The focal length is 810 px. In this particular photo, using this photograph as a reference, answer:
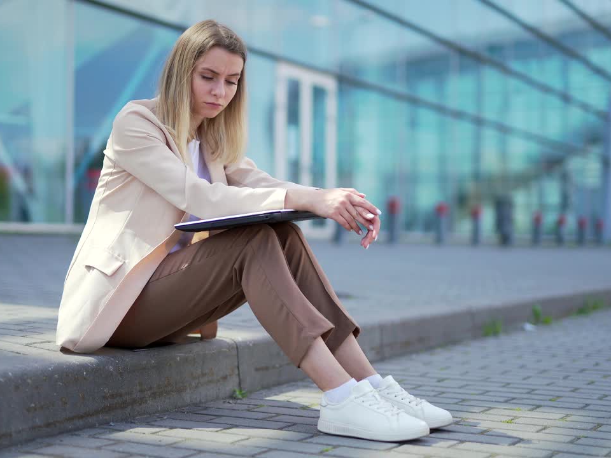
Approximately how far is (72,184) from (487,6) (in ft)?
51.0

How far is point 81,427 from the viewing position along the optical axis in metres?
2.61

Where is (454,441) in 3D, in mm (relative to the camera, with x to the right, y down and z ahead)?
(471, 674, 2588)

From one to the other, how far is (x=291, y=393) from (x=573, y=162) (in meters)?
30.3

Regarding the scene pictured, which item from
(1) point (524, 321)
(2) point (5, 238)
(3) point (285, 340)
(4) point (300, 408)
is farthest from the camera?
(2) point (5, 238)

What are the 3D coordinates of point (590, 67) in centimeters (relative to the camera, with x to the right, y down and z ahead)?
(1100, -623, 3170)

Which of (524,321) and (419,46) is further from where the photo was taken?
(419,46)

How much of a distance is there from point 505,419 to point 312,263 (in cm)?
92

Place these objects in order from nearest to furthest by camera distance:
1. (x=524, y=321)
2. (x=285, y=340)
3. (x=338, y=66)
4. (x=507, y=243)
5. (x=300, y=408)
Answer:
(x=285, y=340) → (x=300, y=408) → (x=524, y=321) → (x=338, y=66) → (x=507, y=243)

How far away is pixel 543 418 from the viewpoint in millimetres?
2993

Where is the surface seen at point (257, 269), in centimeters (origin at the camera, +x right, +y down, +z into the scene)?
(-16, 13, 265)

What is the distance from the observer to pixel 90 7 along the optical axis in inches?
491

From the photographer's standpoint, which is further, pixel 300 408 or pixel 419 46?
pixel 419 46

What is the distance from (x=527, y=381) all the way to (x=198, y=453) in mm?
2019

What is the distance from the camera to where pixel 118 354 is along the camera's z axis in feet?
9.20

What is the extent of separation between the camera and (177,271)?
2.76 meters

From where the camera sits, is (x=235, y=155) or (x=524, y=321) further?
(x=524, y=321)

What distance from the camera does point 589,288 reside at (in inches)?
308

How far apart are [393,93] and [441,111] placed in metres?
2.57

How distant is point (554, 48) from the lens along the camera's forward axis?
2858 cm

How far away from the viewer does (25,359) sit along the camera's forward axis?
255 cm

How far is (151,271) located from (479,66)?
22880 millimetres

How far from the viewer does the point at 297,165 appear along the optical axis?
17.2m
